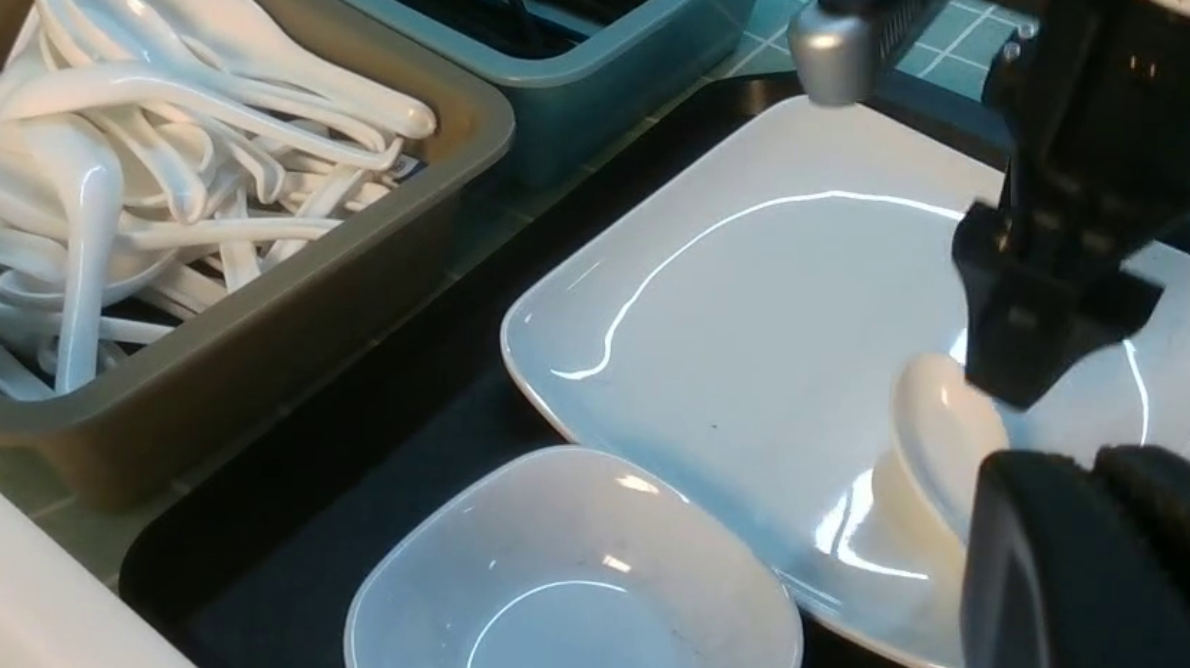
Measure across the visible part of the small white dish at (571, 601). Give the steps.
Physical span: about 13.0 cm
Edge pixels: (364, 581), (777, 581)
Span in the image = 777 - 364 = 413 px
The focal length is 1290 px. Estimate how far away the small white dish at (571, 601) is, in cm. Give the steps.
Distance from the camera = focal length * physical span / span in the image = 1290 * 13.0 / 413 = 40.6 cm
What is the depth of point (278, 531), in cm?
45.5
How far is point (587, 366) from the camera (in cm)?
50.1
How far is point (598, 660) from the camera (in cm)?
41.5
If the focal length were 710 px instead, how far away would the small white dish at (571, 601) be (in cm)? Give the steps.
Distance from the camera = focal length * physical span / span in the image = 710 * 13.0 / 413 = 22.3 cm
